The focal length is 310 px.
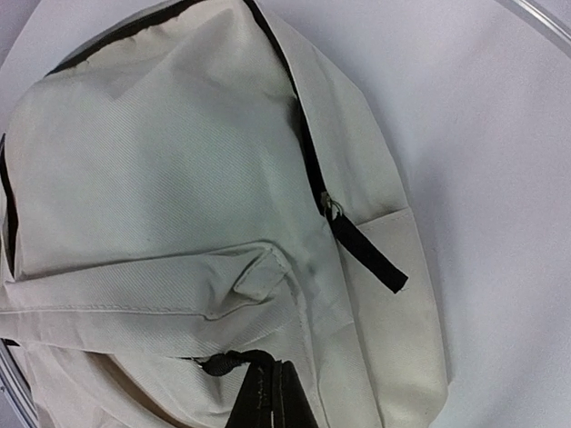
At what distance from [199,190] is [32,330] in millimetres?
139

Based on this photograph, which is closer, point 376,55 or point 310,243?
point 310,243

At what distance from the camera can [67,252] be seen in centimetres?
13.9

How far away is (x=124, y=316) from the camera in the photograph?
0.383 ft

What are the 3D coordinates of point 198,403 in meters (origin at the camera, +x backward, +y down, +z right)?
(-0.117, 0.084, -0.038)

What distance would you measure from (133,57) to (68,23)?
0.991ft

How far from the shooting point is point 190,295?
4.70 inches

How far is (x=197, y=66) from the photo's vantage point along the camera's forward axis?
0.457 ft

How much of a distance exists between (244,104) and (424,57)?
149mm

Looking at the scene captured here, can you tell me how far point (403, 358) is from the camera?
167 mm

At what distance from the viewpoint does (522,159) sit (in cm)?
17.6

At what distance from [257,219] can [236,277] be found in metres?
0.028

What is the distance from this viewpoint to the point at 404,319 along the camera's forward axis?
0.168 m

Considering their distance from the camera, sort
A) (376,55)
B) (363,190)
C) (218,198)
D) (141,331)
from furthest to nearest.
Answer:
(376,55), (363,190), (218,198), (141,331)

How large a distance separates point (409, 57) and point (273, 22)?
0.374 ft

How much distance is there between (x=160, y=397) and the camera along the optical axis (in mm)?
123

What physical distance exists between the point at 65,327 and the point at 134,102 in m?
0.118

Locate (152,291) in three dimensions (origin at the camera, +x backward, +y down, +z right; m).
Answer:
(-0.119, 0.032, -0.055)

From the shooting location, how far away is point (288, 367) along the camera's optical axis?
0.081 meters

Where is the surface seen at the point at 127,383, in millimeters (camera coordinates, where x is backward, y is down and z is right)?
(-128, 85, -79)

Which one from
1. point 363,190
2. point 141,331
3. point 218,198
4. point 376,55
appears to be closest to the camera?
point 141,331

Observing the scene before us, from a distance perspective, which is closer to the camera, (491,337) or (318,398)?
(318,398)

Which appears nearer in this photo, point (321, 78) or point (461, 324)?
point (321, 78)
